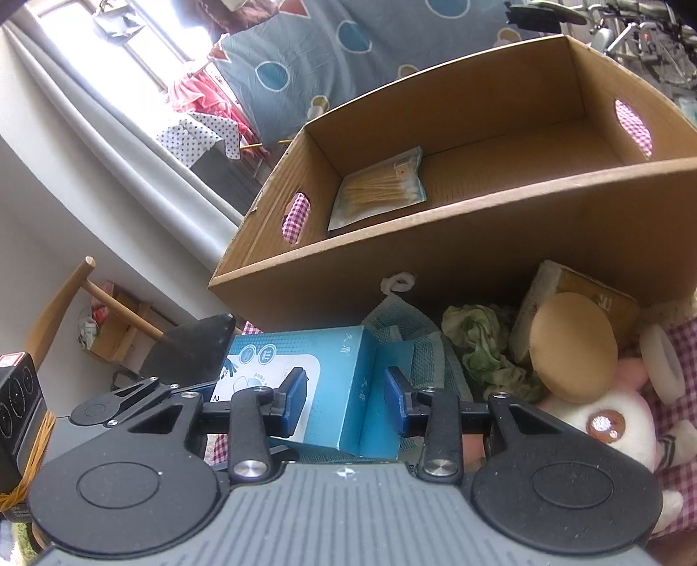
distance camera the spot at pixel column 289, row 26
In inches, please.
~49.1 in
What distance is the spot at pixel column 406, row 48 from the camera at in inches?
~49.1 in
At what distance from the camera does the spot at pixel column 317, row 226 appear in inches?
~15.1 in
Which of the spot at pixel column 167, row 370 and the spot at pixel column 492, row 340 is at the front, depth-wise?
the spot at pixel column 492, row 340
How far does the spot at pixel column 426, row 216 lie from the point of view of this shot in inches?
~5.9 in
